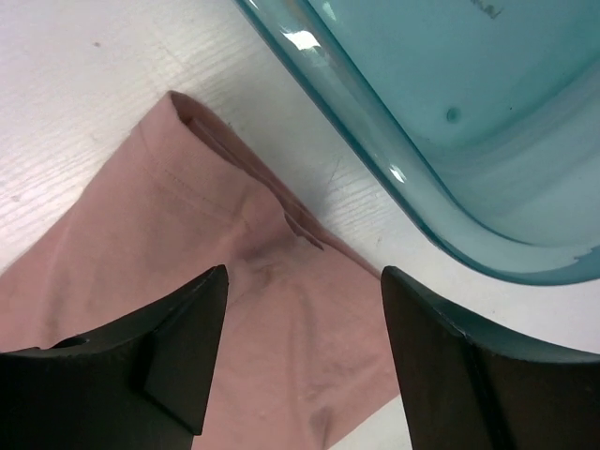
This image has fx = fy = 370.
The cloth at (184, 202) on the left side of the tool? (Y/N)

Y.

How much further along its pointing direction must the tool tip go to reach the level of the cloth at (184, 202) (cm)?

4.8 centimetres.

